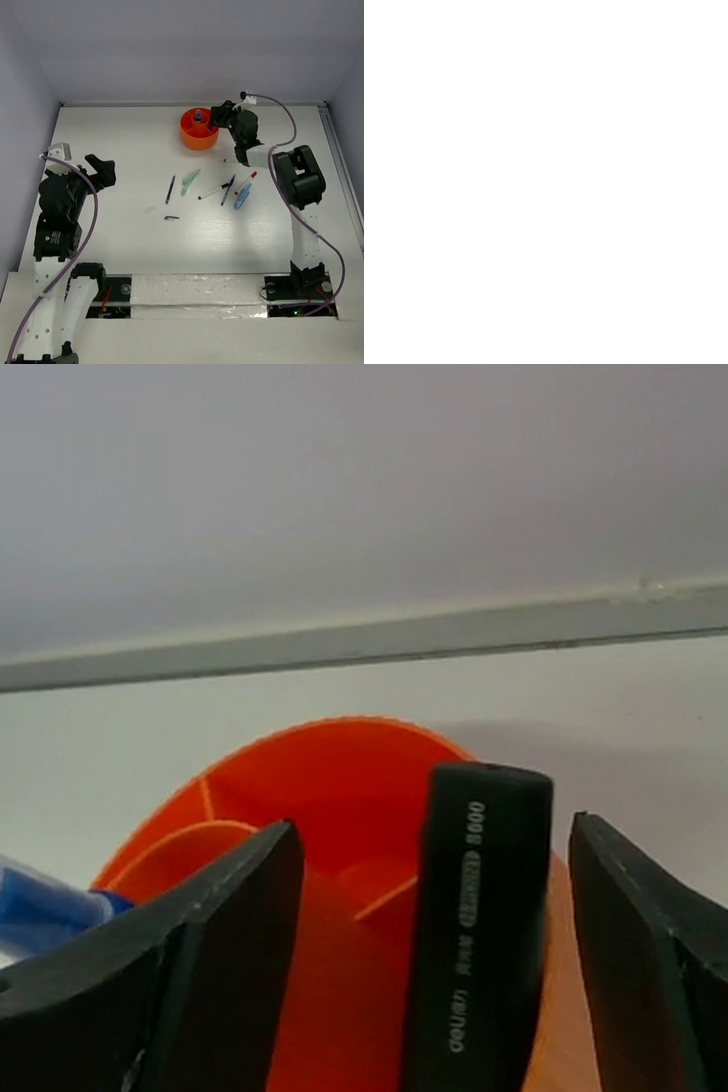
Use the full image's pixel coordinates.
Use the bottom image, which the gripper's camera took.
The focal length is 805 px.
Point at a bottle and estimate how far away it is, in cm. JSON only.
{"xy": [9, 900], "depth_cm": 14.1}
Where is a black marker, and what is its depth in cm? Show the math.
Pixel: (474, 953)
Edge pixels: (413, 954), (541, 967)
Span in pixels = √((541 - 413)² + (967 - 954)²) = 129 px
True span ≈ 2.5 cm
Distance from the camera = focal length × true span / span in pixels = 805 × 2.5 / 129 = 15.6 cm
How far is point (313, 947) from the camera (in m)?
0.156
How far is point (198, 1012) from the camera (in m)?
0.094
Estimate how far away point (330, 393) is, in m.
0.306
